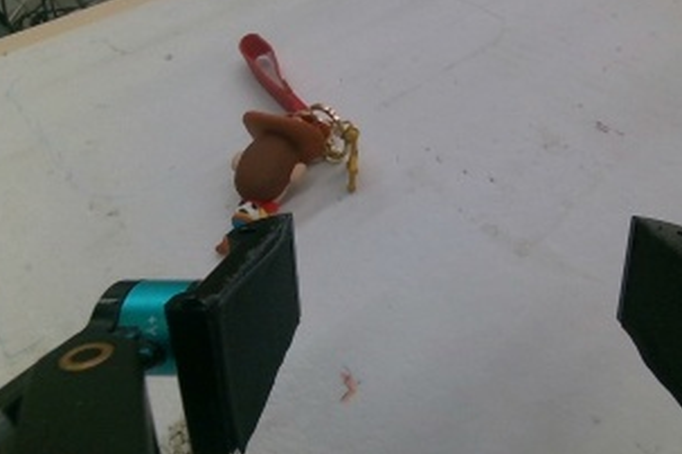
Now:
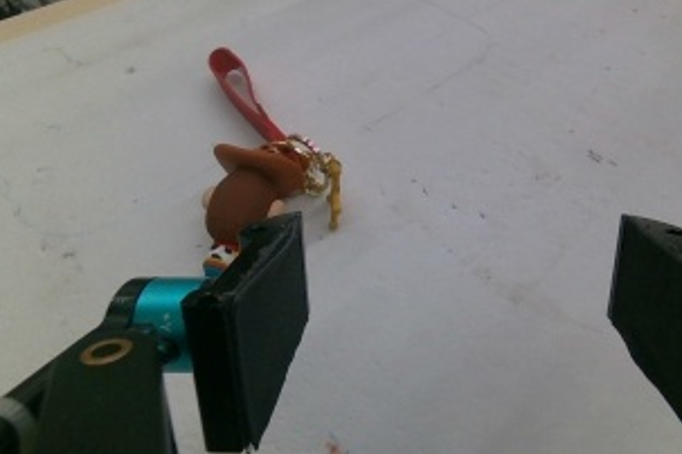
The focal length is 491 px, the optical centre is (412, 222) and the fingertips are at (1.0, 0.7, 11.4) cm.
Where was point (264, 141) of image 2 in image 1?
[289, 112]
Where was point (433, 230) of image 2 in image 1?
[444, 192]
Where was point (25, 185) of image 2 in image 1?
[75, 155]
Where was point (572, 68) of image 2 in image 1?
[583, 49]
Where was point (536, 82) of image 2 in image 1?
[548, 61]
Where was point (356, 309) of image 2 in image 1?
[371, 260]
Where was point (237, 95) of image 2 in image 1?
[265, 75]
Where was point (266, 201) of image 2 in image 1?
[289, 165]
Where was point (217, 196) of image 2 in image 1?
[245, 158]
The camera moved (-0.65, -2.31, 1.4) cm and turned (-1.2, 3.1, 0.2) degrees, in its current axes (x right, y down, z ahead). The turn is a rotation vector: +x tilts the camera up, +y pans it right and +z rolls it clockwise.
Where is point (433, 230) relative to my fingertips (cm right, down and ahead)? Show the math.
Match in image 1: (444, 192)
Lens distortion: small
Corrected for the turn = (444, 192) rotated by (1.2, -3.1, -0.2) degrees = (417, 182)
Parallax in y = 182 - 230 = -48 px
Pixels from centre = 182 - 222 = -40 px
Depth = (focal length · move down - pixels from centre · move ahead) / parallax = (491 · (-2.31) - (-40) · 1.4) / (-48) = (-1134.21 - (-56)) / (-48) = -1078.21 / (-48) = 22.5 cm
Right of the camera = (x - centre x) · depth / focal length = (433 - 412) · 22.5 / 491 = 1.0 cm
Down from the camera = (y - centre y) · depth / focal length = (230 - 222) · 22.5 / 491 = 0.4 cm
Offset = (right, down, depth) - fingertips = (1.0, 0.4, 22.5) - (1.0, 0.7, 11.4) = (0.0, -0.3, 11.1) cm
Would the fingertips close on that exact spot? no
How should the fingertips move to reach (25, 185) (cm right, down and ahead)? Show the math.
Match in image 1: (75, 155)
Lens distortion: small
Corrected for the turn = (75, 155) rotated by (1.2, -3.1, -0.2) degrees = (33, 143)
Parallax in y = 143 - 185 = -42 px
Pixels from centre = 143 - 222 = -79 px
Depth = (focal length · move down - pixels from centre · move ahead) / parallax = (491 · (-2.31) - (-79) · 1.4) / (-42) = (-1134.21 - (-110.6)) / (-42) = -1023.61 / (-42) = 24.4 cm
Right of the camera ≈ -19.5 cm
Down from the camera ≈ -1.9 cm
Offset = (right, down, depth) - fingertips = (-19.5, -1.9, 24.4) - (1.0, 0.7, 11.4) = (-20.5, -2.6, 13.0) cm
Would the fingertips close on that exact spot? no
